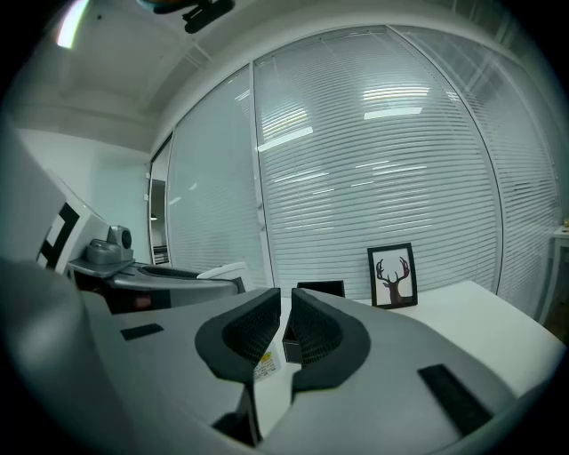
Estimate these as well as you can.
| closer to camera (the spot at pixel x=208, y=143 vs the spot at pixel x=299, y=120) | the spot at pixel x=299, y=120 |
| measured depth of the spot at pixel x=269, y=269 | 23 inches |
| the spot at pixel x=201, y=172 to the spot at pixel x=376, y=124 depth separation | 16 inches |
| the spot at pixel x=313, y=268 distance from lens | 21 inches |
